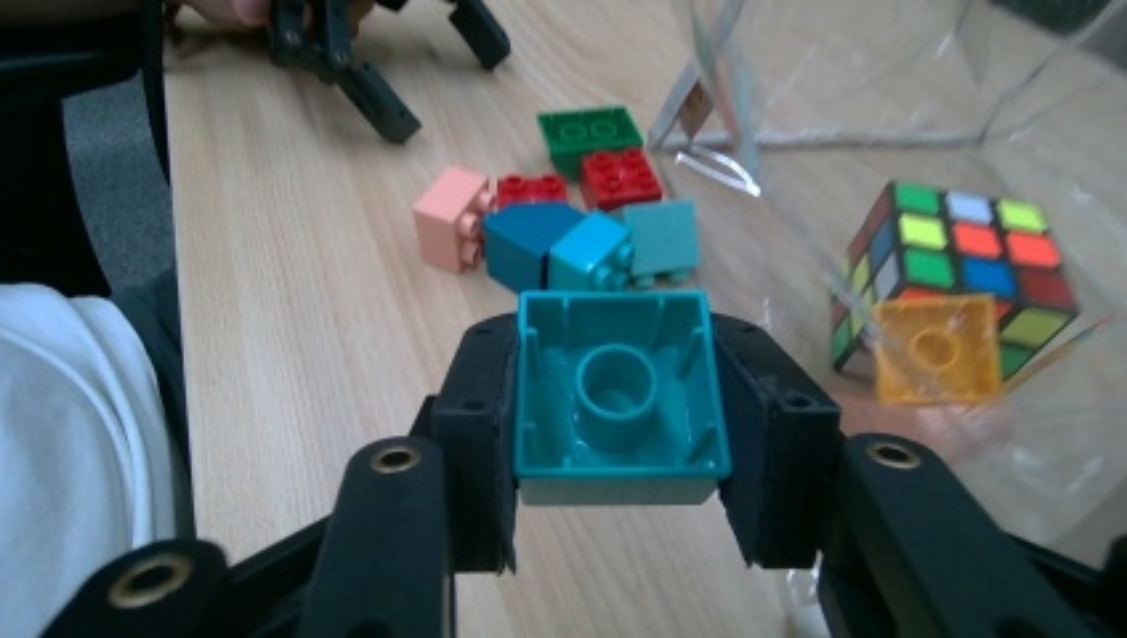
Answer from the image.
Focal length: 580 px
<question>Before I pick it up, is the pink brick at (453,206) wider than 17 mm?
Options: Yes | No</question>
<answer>Yes</answer>
